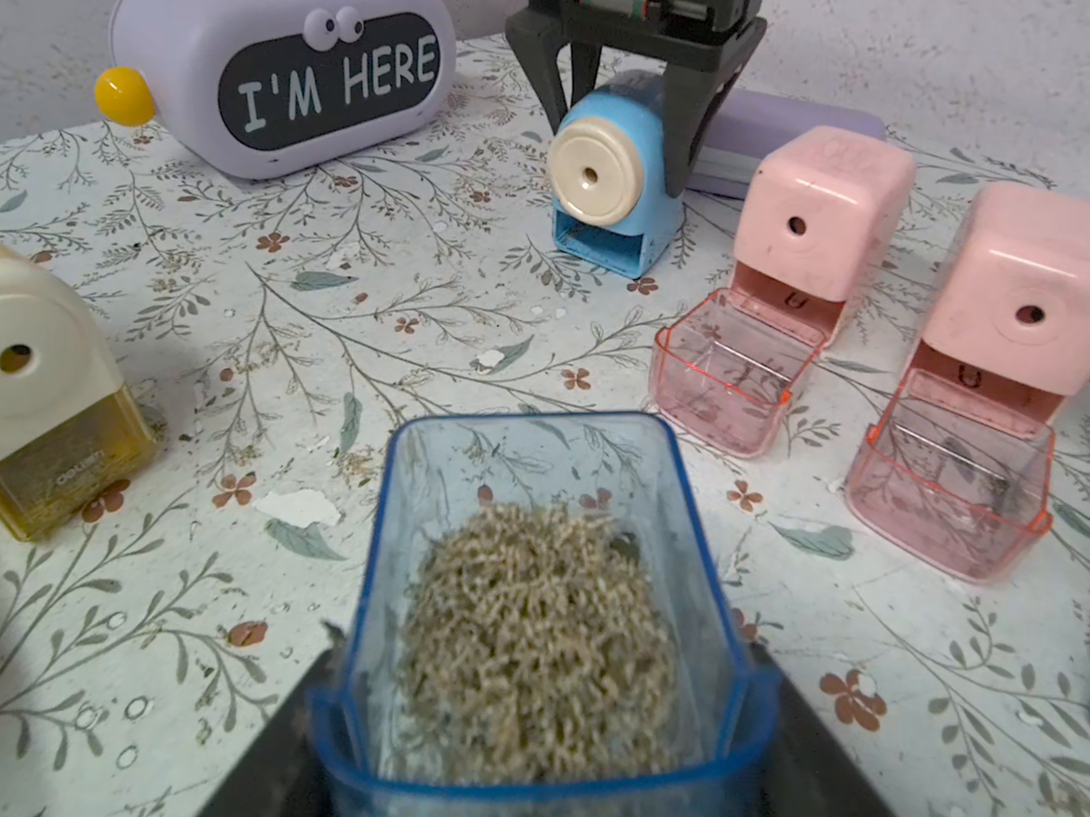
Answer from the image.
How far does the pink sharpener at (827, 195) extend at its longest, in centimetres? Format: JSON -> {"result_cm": 14.7}
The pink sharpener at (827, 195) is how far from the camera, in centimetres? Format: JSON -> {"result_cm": 25.3}
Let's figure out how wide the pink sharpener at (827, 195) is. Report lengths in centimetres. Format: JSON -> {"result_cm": 5.5}
